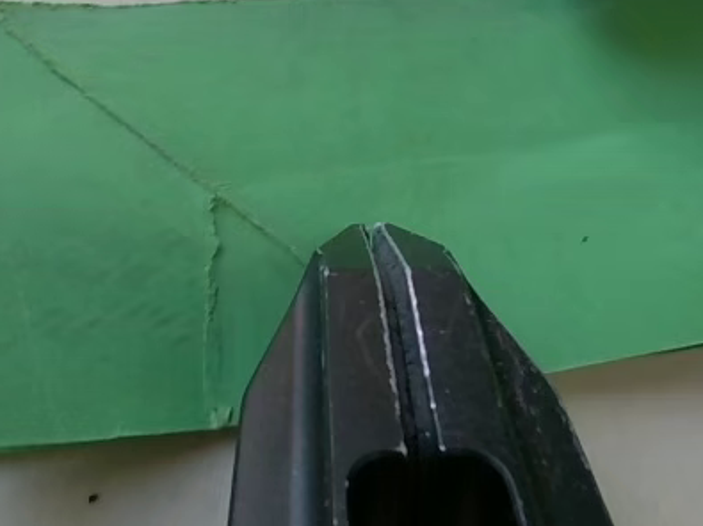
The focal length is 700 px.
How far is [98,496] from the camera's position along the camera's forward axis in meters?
0.084

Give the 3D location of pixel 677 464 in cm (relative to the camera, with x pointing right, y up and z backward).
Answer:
(4.3, -2.7, -9.7)

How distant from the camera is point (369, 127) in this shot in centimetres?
10.9

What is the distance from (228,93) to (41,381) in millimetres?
51

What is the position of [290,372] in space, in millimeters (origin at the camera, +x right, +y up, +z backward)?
(-6, -10, -68)

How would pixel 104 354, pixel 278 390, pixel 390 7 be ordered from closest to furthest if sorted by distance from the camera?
1. pixel 278 390
2. pixel 104 354
3. pixel 390 7

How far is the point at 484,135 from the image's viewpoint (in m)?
0.111

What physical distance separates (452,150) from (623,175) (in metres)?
0.028

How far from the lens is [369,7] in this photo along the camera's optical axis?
0.119 metres

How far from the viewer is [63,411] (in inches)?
3.34

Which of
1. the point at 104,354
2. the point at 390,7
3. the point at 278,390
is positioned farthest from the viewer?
the point at 390,7

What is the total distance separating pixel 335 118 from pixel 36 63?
4.8cm

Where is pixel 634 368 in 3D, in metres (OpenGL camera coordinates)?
(0.039, -0.014, -0.100)

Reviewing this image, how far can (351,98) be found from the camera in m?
0.111

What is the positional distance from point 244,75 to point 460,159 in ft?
0.120

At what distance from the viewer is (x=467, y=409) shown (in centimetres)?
6.4

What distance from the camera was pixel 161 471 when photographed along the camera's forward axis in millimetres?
85

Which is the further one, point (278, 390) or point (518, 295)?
point (518, 295)

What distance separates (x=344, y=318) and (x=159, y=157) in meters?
0.046

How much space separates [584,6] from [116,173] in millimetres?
85

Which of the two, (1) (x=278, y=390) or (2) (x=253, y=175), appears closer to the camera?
(1) (x=278, y=390)

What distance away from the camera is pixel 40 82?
0.343 feet
